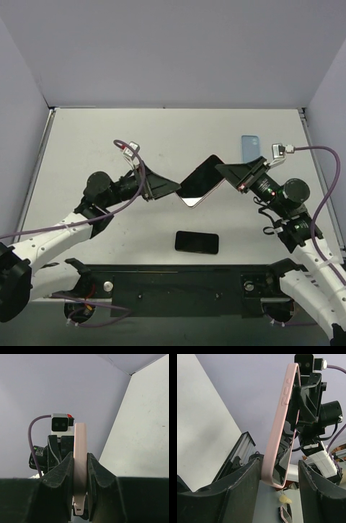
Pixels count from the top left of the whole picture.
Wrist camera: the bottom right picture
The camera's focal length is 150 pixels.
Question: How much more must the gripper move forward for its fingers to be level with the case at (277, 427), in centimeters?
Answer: 2.9 centimeters.

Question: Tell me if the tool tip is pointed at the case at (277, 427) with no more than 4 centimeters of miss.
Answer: Yes.

